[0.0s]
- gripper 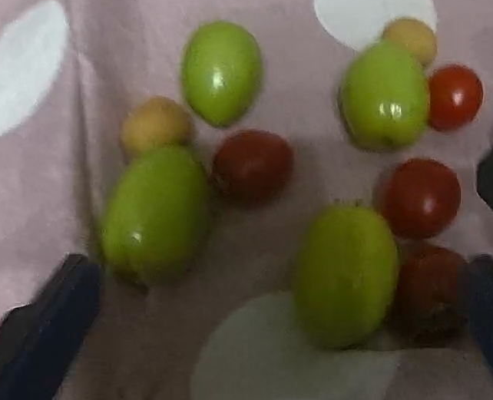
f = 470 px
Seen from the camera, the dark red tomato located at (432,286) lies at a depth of 5.5 inches.
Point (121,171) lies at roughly 6.9 inches from the camera.
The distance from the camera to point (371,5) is 9.2 inches.
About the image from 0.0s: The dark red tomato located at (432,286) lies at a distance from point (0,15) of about 9.5 inches.
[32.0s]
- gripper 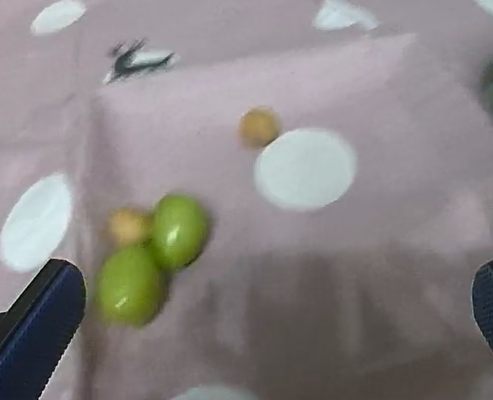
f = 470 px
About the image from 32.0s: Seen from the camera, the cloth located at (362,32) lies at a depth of 14.4 inches.
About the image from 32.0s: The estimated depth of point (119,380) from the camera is 9.1 inches.
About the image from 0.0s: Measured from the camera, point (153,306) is 6.3 inches away.
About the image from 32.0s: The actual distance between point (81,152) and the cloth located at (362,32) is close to 9.5 inches.
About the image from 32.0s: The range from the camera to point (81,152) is 12.3 inches.
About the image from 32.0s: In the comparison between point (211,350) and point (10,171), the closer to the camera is point (211,350).
